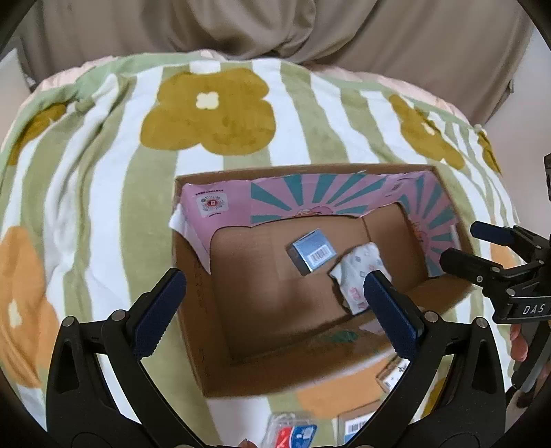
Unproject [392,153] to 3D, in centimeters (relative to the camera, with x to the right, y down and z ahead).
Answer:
(25.6, -12.8, 40.4)

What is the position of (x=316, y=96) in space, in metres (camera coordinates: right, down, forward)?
(0.098, -0.271, 0.443)

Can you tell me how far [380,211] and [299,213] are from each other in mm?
145

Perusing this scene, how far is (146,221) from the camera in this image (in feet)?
0.787

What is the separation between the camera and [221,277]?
0.235 meters

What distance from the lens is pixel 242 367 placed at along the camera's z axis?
0.537 ft

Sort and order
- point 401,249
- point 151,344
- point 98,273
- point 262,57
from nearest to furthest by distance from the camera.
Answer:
point 151,344 < point 98,273 < point 401,249 < point 262,57

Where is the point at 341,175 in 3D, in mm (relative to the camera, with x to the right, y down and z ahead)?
(68, -37, 213)

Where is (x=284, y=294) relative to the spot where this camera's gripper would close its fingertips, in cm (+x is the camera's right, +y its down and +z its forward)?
(1.1, 6.3, 10.8)

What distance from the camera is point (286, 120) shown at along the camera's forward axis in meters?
0.376

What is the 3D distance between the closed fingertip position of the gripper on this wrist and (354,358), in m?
0.103

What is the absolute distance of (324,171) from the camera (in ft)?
0.673

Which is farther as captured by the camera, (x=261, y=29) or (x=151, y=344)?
(x=261, y=29)

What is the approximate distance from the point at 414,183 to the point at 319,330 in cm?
24.4

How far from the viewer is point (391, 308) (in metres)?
0.076

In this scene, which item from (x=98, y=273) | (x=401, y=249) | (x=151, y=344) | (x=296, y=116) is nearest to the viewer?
(x=151, y=344)

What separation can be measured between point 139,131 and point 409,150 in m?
0.571

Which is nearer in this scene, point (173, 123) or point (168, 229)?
point (168, 229)

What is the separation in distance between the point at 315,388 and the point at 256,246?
0.653 feet

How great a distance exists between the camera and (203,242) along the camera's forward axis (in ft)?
0.722

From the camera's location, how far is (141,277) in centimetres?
21.6

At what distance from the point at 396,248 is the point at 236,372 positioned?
27.5cm

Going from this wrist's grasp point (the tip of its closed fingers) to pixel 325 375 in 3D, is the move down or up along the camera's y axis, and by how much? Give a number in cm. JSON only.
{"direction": "down", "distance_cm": 8.7}

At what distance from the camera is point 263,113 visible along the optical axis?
1.227ft

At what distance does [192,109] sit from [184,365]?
0.410 meters

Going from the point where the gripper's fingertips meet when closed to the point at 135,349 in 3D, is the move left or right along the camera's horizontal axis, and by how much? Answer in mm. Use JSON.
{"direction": "left", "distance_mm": 50}

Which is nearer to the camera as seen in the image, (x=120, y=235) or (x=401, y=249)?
(x=120, y=235)
